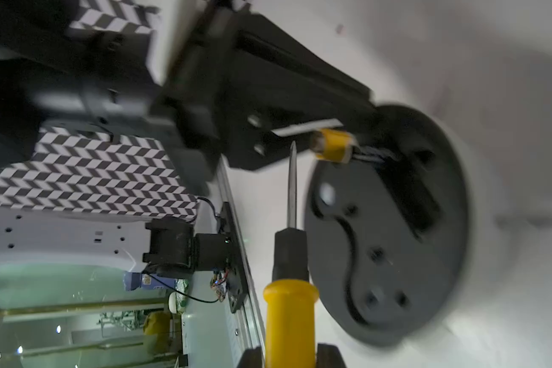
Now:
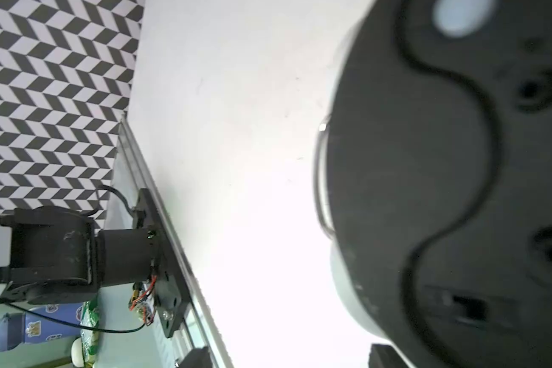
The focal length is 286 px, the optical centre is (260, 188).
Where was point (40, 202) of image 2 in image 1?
[156, 208]
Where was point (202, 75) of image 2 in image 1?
hidden
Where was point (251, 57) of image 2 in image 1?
hidden
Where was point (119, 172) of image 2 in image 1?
[212, 189]
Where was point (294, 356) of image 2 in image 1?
hidden
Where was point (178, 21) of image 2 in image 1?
hidden
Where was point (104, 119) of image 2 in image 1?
hidden
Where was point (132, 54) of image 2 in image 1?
hidden
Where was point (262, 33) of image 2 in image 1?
hidden
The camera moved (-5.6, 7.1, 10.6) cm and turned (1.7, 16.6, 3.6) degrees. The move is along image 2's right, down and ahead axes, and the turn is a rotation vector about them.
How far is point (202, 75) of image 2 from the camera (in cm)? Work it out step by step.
Match in image 1: hidden, so can't triangulate
Depth by eye ≈ 28.3 cm
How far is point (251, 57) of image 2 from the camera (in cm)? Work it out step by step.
Match in image 1: hidden, so can't triangulate
Depth by eye ≈ 22.2 cm
